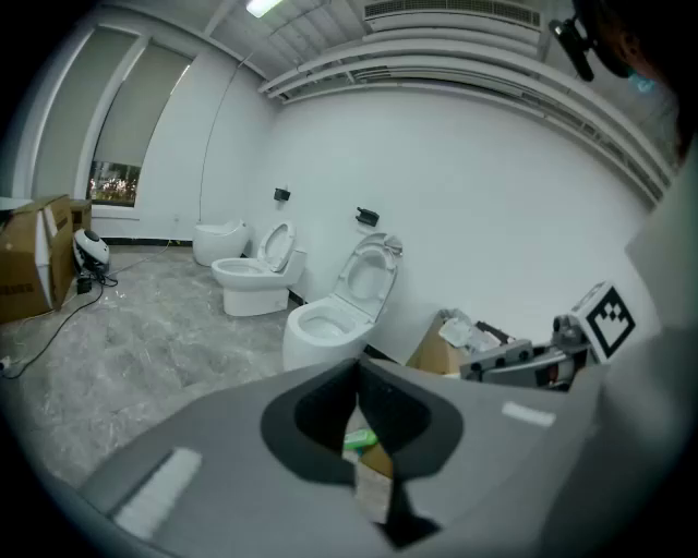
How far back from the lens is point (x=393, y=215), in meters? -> 1.213 meters
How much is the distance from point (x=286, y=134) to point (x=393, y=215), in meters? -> 1.958 meters
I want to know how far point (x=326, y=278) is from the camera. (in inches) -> 59.3 inches
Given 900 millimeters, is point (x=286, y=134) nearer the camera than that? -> no
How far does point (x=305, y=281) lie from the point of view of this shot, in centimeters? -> 162.2 centimeters
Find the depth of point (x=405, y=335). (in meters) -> 1.209 meters
